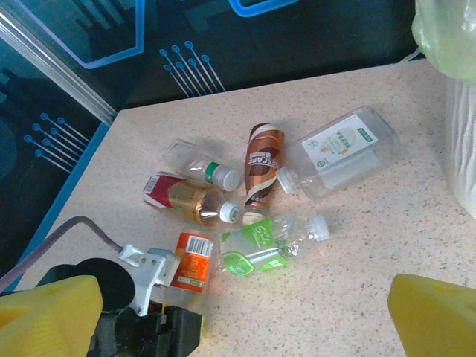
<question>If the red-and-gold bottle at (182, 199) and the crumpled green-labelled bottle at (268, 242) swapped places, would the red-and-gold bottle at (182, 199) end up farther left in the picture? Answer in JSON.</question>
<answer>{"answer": "no"}</answer>
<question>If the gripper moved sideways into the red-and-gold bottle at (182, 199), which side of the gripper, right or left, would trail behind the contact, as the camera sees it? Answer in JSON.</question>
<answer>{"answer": "right"}</answer>
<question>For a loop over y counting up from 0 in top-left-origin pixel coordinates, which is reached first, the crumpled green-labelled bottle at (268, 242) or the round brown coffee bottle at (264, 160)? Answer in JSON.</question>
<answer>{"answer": "the round brown coffee bottle"}</answer>
